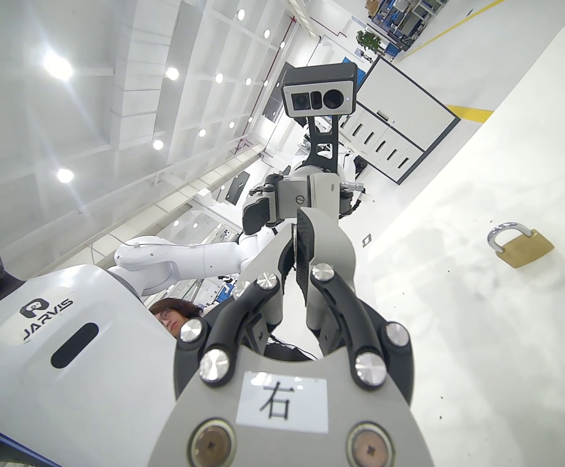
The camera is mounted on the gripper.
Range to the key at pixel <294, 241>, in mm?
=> 117 mm
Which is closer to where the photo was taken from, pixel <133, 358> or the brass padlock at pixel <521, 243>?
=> the brass padlock at pixel <521, 243>
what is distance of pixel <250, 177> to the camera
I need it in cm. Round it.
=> 571 cm
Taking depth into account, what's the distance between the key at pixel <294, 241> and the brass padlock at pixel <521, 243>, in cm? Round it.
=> 26 cm
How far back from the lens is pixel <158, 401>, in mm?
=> 300 mm
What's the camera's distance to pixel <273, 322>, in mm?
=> 91 mm
